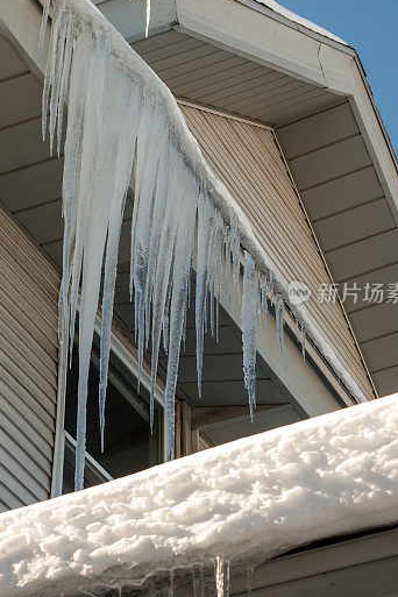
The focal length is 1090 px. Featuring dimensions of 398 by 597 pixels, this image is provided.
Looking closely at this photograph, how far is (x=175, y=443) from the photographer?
6575 mm

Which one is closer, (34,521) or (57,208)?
(34,521)

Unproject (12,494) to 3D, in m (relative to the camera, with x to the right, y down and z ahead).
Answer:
(-0.83, 0.87, 4.79)

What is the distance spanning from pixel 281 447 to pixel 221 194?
3.36 meters

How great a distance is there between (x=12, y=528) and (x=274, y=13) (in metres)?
5.61

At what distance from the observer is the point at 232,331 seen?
5.76 meters

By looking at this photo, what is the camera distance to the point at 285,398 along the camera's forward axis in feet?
21.1

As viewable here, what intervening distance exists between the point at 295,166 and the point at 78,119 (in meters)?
4.27

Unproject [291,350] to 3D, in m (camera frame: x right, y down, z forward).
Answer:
(0.55, 0.31, 6.44)

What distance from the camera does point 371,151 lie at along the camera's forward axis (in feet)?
26.8

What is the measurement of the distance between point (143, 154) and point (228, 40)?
2262mm

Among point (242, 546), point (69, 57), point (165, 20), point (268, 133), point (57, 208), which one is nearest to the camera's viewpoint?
point (242, 546)

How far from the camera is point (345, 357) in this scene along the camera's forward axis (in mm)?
8603

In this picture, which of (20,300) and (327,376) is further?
(327,376)

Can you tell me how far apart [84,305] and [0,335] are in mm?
788

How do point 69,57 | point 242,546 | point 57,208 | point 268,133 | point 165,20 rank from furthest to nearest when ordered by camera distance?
point 268,133
point 165,20
point 57,208
point 69,57
point 242,546

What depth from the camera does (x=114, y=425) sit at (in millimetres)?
6276

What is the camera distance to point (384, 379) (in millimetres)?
9276

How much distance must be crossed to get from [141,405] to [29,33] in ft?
8.38

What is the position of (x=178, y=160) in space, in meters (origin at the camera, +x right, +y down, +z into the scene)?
(-0.09, -0.62, 4.86)

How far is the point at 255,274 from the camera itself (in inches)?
222

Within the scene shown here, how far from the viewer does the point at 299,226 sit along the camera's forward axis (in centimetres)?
847

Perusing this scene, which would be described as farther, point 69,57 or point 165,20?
point 165,20
